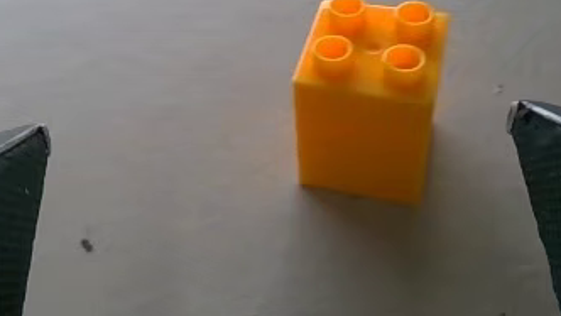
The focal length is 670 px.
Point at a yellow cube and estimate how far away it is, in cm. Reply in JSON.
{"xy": [369, 98], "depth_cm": 13.6}
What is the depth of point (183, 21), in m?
0.21
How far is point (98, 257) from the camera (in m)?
0.15
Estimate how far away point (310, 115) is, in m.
0.14
